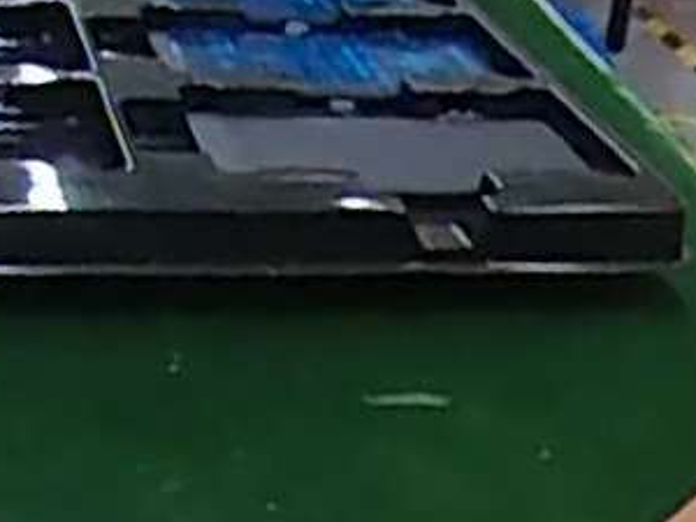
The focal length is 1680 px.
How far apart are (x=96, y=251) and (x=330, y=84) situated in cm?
11.0

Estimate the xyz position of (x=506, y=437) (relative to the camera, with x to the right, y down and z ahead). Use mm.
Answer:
(29, 32, 306)

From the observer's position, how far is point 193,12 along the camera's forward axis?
17.34 inches

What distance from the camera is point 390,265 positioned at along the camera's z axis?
33.6 cm

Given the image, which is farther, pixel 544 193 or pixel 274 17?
pixel 274 17

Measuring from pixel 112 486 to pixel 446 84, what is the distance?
0.564ft

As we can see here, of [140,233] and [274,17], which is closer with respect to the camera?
[140,233]

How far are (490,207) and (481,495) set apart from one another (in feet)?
0.253

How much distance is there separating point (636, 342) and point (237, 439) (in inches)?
3.80

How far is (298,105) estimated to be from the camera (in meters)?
0.394

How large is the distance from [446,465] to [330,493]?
25 mm

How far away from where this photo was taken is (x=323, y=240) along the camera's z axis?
331 mm

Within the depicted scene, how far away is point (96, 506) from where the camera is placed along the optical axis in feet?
0.878

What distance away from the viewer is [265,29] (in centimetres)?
44.5

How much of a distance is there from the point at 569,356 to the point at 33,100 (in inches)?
5.18

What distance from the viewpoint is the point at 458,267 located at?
341 mm

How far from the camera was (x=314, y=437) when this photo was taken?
0.964 feet

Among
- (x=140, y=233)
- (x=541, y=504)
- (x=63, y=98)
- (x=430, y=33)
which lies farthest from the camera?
(x=430, y=33)

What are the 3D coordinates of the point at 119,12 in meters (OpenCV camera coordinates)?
(-0.059, -0.064, 0.431)

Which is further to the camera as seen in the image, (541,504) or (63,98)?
(63,98)

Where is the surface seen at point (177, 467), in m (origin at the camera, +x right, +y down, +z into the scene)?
(-0.029, 0.035, 0.281)

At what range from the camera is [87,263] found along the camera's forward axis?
1.038 feet

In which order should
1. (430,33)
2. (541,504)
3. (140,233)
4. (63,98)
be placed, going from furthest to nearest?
(430,33) > (63,98) > (140,233) > (541,504)
